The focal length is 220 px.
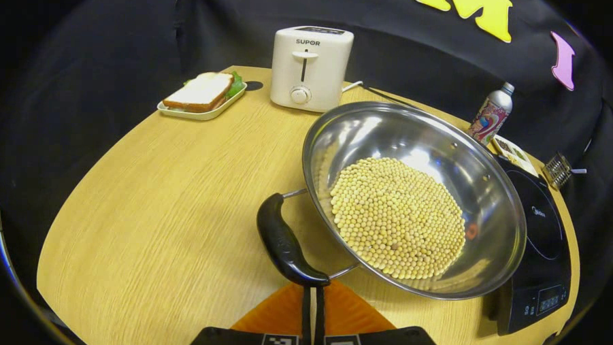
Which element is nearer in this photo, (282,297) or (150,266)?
(282,297)

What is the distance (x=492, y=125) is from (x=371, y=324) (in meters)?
0.47

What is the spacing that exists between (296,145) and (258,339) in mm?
257

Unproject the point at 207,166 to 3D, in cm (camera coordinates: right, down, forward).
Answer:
(-12.0, -1.0, 24.4)

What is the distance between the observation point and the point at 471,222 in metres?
0.21

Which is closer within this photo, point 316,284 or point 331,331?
point 331,331

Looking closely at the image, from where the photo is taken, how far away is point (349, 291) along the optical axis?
112mm

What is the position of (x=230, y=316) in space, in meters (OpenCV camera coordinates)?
(-0.063, 0.127, 0.128)

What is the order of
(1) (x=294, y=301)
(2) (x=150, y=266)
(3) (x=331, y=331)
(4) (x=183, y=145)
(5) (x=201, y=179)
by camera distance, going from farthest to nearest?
(4) (x=183, y=145)
(5) (x=201, y=179)
(2) (x=150, y=266)
(1) (x=294, y=301)
(3) (x=331, y=331)

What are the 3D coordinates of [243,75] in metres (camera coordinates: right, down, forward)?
(-0.156, -0.270, 0.466)

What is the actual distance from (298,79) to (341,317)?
12.98 inches

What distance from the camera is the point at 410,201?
0.24m

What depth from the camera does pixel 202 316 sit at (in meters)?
0.12

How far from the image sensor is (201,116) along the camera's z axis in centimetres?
29.8

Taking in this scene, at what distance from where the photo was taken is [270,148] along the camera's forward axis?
0.916ft

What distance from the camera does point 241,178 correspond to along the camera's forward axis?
0.24 metres

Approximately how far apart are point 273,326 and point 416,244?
0.578 ft

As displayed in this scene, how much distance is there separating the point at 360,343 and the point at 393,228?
0.17 meters

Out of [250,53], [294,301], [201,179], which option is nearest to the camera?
[294,301]

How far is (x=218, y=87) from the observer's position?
328mm

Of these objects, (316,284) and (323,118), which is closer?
(316,284)

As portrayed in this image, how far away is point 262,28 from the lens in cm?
49.0

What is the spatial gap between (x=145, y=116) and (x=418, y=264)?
29.77 inches
